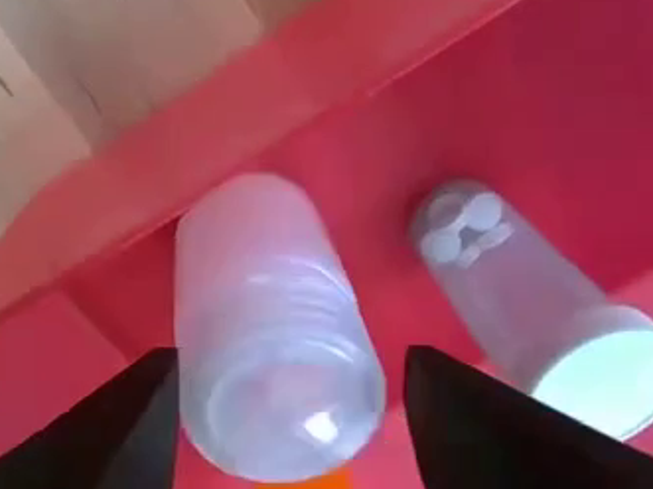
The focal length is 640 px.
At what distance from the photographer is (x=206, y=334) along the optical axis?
3.76 inches

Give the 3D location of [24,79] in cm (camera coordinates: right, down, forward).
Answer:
(-6.3, -3.4, 12.6)

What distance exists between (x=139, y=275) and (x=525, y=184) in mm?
99

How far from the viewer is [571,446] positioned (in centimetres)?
7.2

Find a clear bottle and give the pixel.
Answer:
[277,326]

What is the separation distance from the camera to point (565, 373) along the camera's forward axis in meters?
0.11

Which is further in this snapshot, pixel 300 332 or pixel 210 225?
pixel 210 225

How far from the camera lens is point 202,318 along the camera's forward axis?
100mm

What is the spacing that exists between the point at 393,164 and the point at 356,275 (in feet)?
0.10

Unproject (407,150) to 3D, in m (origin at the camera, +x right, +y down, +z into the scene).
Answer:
(0.018, -0.022, 0.155)

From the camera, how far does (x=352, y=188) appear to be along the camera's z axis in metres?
0.16

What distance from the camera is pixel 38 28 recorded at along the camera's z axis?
122mm

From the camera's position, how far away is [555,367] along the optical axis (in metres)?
0.11

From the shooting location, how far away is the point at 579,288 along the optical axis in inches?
4.64

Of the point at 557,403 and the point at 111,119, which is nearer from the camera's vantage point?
the point at 557,403

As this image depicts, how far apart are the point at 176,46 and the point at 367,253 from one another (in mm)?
70

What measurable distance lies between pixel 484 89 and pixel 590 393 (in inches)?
2.84
